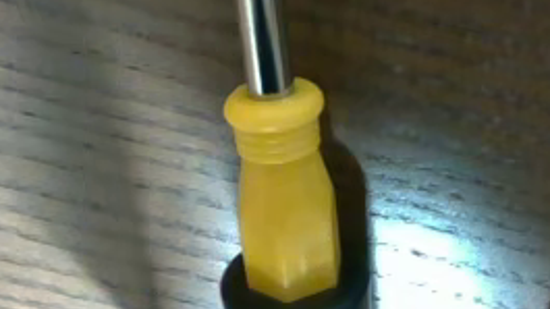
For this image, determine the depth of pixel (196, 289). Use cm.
10.0 cm.

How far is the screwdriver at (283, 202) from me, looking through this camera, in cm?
7.6 cm.

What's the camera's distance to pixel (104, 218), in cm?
9.6 cm.

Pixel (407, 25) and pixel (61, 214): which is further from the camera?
Pixel (61, 214).

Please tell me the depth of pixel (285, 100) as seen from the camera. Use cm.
7.3 cm.

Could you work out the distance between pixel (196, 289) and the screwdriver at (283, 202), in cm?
3.1 cm.

